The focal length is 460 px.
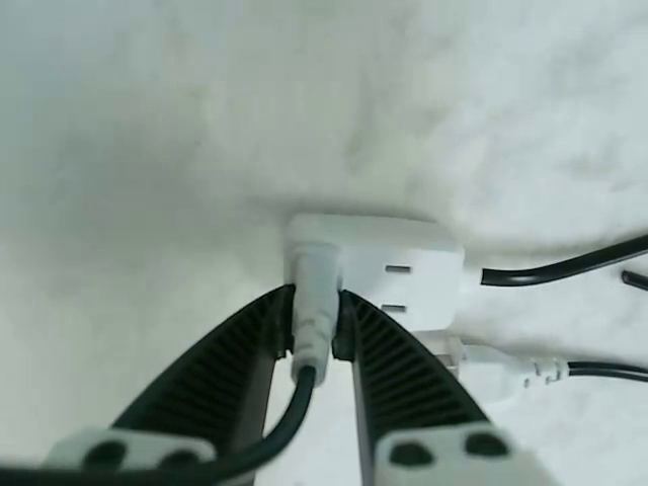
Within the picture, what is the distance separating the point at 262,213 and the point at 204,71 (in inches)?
1.77

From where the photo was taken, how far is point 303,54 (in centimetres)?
12.7

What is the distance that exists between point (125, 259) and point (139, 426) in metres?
0.08

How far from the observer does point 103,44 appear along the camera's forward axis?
0.410 ft

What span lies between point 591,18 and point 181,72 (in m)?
0.11

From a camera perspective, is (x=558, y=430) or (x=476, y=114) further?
(x=558, y=430)

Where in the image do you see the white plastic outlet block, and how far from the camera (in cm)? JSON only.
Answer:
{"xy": [406, 265], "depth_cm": 14.3}

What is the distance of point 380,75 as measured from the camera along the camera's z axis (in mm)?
130

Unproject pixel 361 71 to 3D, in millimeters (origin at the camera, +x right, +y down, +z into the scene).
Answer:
(12, -46, 129)

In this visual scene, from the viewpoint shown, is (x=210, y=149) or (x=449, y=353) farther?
(x=449, y=353)

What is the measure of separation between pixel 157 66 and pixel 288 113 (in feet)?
0.12

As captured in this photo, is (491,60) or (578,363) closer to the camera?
(491,60)

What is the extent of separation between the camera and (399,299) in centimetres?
14.7

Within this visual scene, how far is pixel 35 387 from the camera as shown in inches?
6.94

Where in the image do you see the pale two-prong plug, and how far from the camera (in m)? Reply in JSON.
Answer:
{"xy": [313, 304], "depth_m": 0.123}

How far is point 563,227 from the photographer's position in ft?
0.49

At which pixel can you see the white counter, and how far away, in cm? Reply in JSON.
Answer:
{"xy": [152, 122], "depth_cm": 13.4}

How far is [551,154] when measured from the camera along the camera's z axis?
139 mm

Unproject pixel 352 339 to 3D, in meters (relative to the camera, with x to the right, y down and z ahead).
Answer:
(0.009, 0.026, 0.116)

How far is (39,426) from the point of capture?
18.5cm
